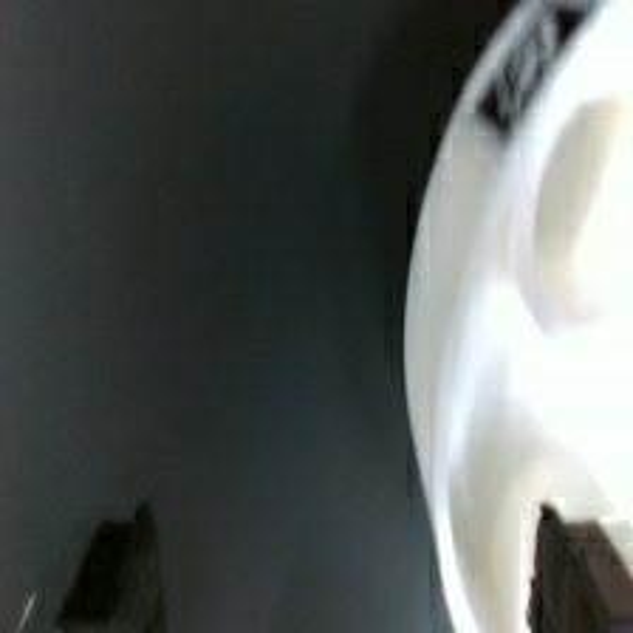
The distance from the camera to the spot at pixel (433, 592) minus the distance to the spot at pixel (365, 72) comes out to 1.1 inches.
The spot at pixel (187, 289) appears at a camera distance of 4.5 inches.
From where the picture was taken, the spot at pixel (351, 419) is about 4.8 inches away.
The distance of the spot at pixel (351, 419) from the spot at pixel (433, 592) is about 1.6 inches.
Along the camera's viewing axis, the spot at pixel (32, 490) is 4.9 inches out.
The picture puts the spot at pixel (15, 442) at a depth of 4.8 inches.
